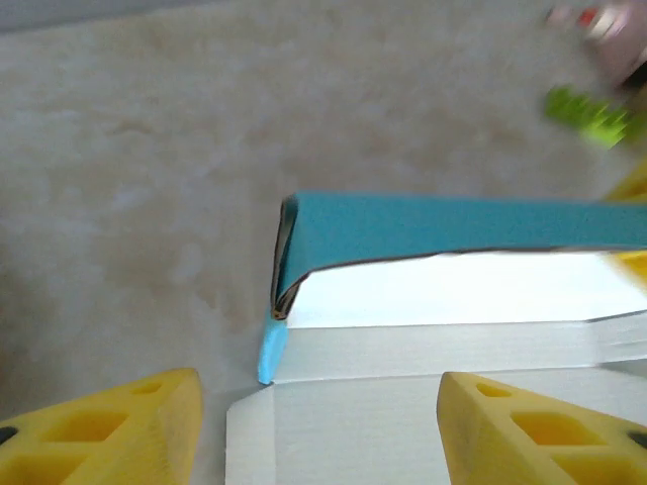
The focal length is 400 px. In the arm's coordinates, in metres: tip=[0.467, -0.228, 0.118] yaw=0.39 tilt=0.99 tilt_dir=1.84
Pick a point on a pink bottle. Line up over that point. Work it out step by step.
Pink bottle: at (614, 27)
Where the gripper would land: (278, 432)
Gap right in the image: about 0.287 m
Gap up in the image: about 0.340 m
Image right, in the arm's axes = (cos(yaw), sin(yaw)) = (cos(0.39), sin(0.39)) = (0.925, 0.380)
Image up, in the arm's axes = (-sin(yaw), cos(yaw)) = (-0.380, 0.925)
Move = gap right * image right + gap up * image up = 0.287 * (0.925, 0.380) + 0.340 * (-0.380, 0.925) = (0.136, 0.424) m
Target = tip + move = (0.467, -0.228) + (0.136, 0.424) = (0.603, 0.196) m
Distance to move = sqrt(0.136^2 + 0.424^2) = 0.445 m
Lined up already (within 0.02 m)? 0.445 >= 0.02, so no
